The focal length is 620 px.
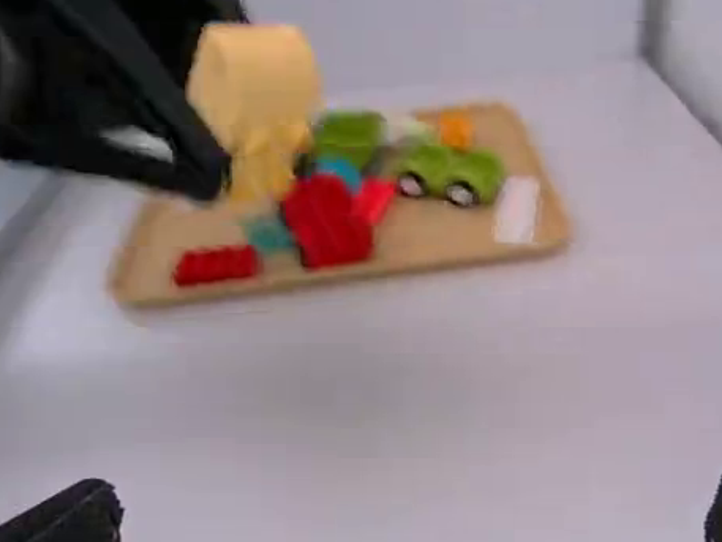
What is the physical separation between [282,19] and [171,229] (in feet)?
1.032

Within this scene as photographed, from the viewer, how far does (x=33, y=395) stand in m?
0.450

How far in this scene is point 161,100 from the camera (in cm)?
16.7

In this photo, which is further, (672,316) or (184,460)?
(672,316)

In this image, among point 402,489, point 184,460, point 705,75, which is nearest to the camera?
point 402,489

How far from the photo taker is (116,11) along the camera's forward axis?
0.173m

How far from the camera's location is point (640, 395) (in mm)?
366

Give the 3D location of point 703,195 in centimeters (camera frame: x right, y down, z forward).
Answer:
(29.8, -6.6, 51.5)

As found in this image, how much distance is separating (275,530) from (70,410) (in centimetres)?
18.4

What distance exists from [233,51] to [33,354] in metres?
0.406

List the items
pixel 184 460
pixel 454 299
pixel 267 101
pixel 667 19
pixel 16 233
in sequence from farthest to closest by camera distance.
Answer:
pixel 667 19
pixel 16 233
pixel 454 299
pixel 184 460
pixel 267 101

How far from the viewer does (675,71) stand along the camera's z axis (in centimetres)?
71.7

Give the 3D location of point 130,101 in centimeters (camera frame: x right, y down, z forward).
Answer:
(-6.2, -4.6, 17.4)

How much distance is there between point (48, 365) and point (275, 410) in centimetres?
18.7

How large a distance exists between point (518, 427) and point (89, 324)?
34.0 centimetres

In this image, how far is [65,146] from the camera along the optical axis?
0.625ft

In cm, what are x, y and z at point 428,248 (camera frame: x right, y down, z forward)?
(5.6, -1.8, 50.9)

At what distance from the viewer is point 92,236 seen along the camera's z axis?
0.606 m

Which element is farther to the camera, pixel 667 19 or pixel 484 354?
pixel 667 19

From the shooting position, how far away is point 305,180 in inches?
21.43

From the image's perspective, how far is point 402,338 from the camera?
17.21 inches

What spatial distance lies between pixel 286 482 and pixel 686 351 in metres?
0.266
